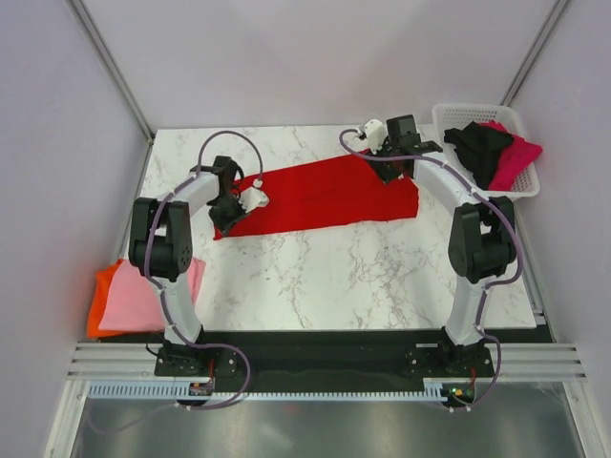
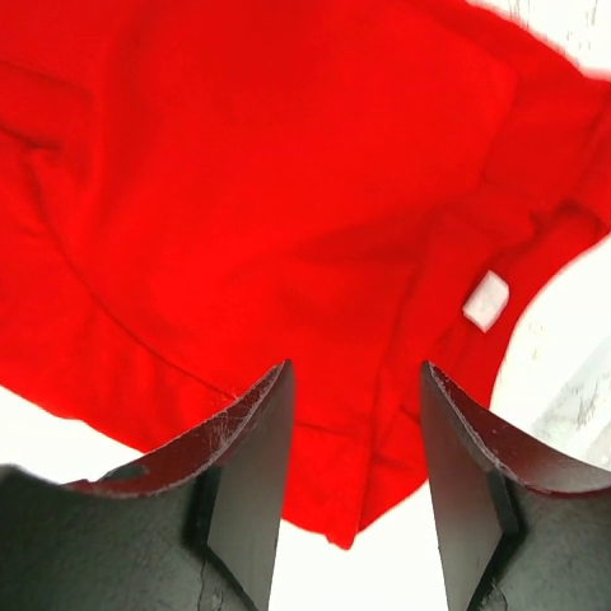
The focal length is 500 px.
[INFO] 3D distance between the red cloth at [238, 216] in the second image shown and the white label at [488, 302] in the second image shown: 13.9 cm
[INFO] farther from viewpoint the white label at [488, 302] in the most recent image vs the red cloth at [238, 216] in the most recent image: The white label
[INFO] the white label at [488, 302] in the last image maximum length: 2.9 cm
